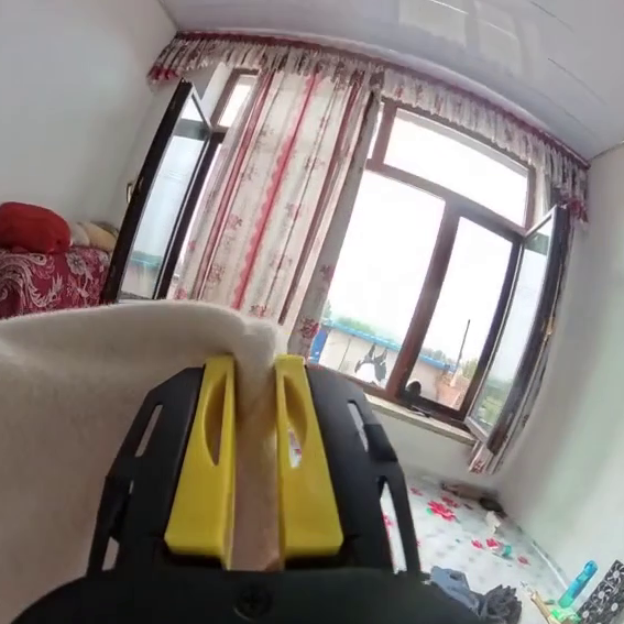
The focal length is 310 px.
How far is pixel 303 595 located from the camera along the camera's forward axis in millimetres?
39

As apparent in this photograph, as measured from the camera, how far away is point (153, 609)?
3.1 centimetres

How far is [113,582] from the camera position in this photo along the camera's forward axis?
33 millimetres

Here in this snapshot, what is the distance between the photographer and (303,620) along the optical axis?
0.115ft

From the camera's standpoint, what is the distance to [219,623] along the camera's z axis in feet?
0.10

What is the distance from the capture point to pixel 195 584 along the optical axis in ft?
0.12

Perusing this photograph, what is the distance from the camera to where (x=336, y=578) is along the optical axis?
4.3cm

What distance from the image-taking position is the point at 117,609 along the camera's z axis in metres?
0.03

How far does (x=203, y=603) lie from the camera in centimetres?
3.4
